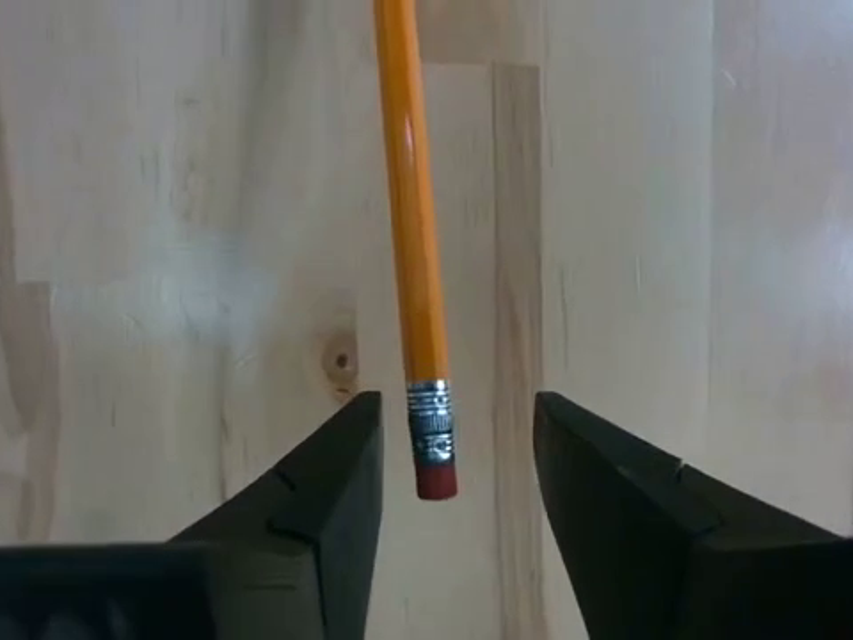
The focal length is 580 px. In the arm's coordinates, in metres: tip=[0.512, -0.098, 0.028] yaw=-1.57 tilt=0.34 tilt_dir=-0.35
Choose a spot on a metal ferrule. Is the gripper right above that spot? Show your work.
Metal ferrule: pixel (429, 393)
Going straight down, the gripper lands at: (447, 390)
Offset right in the picture ≈ -0.011 m
Offset up in the picture ≈ 0.007 m
Picture right, in the arm's axes = (cos(yaw), sin(yaw)) = (cos(-1.57), sin(-1.57)) = (0.001, -1.000)
Picture up, in the arm's axes = (-sin(yaw), cos(yaw)) = (1.000, 0.001)
Move = offset right × picture right + offset up × picture up = -0.011 × (0.001, -1.000) + 0.007 × (1.000, 0.001) = (0.007, 0.011) m
Goal = tip + move = (0.512, -0.098) + (0.007, 0.011) = (0.519, -0.087) m
Distance to move = √(0.007² + 0.011²) = 0.013 m
Lined up (within 0.02 m)? 0.013 < 0.02, so yes
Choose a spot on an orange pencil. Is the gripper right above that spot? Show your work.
Orange pencil: pixel (397, 41)
Going straight down, the gripper lands at: (447, 390)
Offset right in the picture ≈ -0.015 m
Offset up in the picture ≈ 0.063 m
Picture right, in the arm's axes = (cos(yaw), sin(yaw)) = (cos(-1.57), sin(-1.57)) = (0.001, -1.000)
Picture up, in the arm's axes = (-sin(yaw), cos(yaw)) = (1.000, 0.001)
Move = offset right × picture right + offset up × picture up = -0.015 × (0.001, -1.000) + 0.063 × (1.000, 0.001) = (0.063, 0.015) m
Goal = tip + move = (0.512, -0.098) + (0.063, 0.015) = (0.575, -0.083) m
Distance to move = √(0.063² + 0.015²) = 0.065 m
Lined up (within 0.02 m)? 0.065 ≥ 0.02, so no
